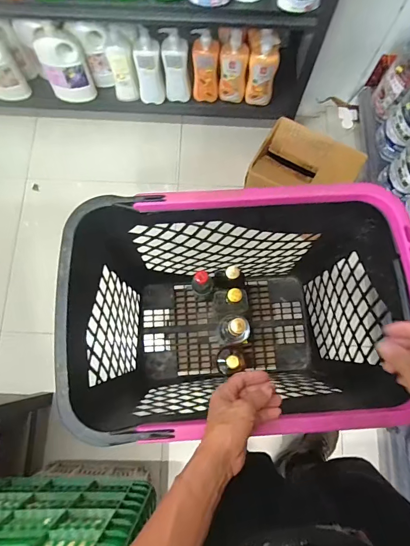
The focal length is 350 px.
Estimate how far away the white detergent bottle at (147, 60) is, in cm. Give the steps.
Edge pixels: (143, 26), (153, 104)
True size ≈ 26.7 cm
Size in the image = √((153 − 143)² + (104 − 26)²) = 79 px
Distance from the camera = focal length × true size / size in the image = 350 × 26.7 / 79 = 118.3 cm
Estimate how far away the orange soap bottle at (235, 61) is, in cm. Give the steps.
Edge pixels: (237, 28), (228, 102)
True size ≈ 25.3 cm
Size in the image = √((237 − 228)² + (102 − 28)²) = 75 px
Distance from the camera = focal length × true size / size in the image = 350 × 25.3 / 75 = 118.1 cm
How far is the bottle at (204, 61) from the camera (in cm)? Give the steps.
Edge pixels: (206, 28), (204, 102)
True size ≈ 24.8 cm
Size in the image = √((206 − 204)² + (102 − 28)²) = 74 px
Distance from the camera = focal length × true size / size in the image = 350 × 24.8 / 74 = 117.3 cm
